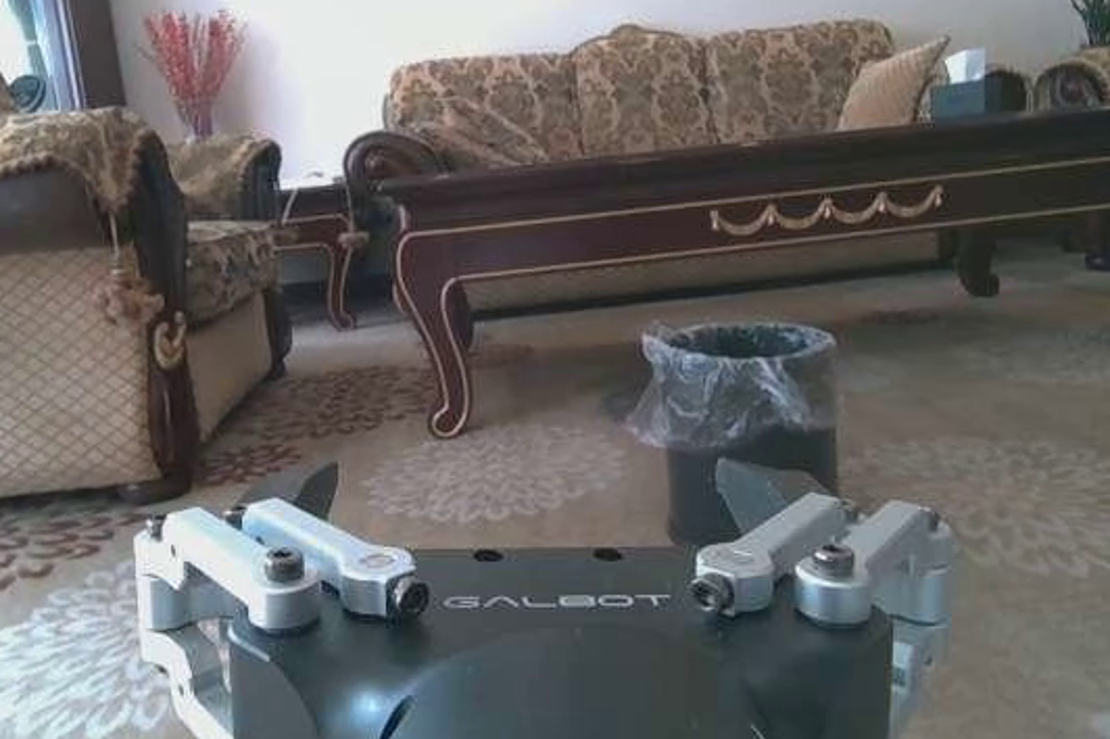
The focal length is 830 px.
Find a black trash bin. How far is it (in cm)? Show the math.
Position in the image: (745, 391)
Edges: (637, 435), (835, 430)
Apparent span = sqrt((835 - 637)**2 + (435 - 430)**2) = 198 px
True span ~ 24.2 cm
Distance from the camera = focal length * true span / apparent span = 830 * 24.2 / 198 = 101.4 cm
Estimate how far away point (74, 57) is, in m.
3.081
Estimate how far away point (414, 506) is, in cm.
129.1
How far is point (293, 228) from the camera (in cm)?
275.1
